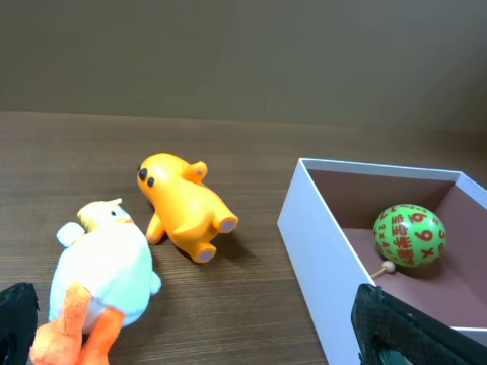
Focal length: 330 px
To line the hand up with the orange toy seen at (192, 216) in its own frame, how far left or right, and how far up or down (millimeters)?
left by 4 and down by 90
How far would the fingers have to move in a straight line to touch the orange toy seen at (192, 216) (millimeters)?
211
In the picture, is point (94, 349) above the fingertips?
no
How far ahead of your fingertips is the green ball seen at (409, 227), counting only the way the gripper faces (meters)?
0.202
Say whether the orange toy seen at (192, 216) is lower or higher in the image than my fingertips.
higher
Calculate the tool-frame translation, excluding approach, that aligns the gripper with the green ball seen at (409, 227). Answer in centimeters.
right by 21.2 and down by 11.0
